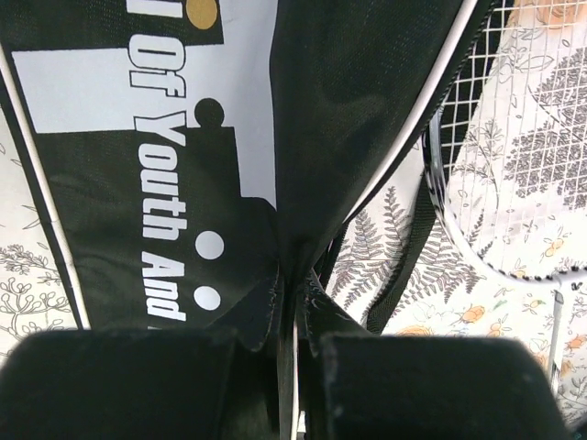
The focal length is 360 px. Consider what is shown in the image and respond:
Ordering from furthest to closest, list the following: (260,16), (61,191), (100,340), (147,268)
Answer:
(147,268) → (61,191) → (260,16) → (100,340)

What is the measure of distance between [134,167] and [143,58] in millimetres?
49

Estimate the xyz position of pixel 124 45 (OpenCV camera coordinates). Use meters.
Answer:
(-0.072, -0.075, 0.149)

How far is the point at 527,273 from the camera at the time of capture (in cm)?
27.3

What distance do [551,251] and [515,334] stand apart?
84 millimetres

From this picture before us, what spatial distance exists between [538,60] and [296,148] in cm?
15.1

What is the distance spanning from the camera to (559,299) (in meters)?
0.297

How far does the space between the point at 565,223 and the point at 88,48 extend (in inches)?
12.27

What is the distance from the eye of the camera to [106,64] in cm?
15.2

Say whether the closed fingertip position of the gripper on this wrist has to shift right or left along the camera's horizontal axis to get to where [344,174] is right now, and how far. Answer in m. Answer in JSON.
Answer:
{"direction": "right", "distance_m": 0.023}

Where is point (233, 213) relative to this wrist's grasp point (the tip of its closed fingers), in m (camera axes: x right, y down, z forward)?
(-0.030, -0.025, 0.036)

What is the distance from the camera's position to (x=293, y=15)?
141 millimetres

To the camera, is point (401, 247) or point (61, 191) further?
point (401, 247)

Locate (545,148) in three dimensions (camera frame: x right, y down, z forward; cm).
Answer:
(15.8, -4.7, 22.2)

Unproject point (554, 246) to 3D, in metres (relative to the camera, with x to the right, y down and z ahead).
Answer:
(0.195, 0.017, 0.265)

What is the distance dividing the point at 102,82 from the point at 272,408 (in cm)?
15.5

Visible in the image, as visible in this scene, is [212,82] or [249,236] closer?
[212,82]

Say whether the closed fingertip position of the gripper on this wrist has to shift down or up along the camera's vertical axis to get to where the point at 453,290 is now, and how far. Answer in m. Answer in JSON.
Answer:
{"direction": "down", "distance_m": 0.030}

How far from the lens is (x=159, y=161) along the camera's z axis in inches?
6.76

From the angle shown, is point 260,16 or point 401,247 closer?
point 260,16

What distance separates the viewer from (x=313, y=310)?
93mm

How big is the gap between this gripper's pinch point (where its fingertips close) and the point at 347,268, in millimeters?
92

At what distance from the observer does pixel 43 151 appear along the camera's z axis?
16.3 cm

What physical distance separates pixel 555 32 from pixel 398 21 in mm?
114

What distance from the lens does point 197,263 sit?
0.195 metres

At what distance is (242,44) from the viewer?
15.2 cm

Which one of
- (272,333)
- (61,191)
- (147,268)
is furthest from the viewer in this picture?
(147,268)
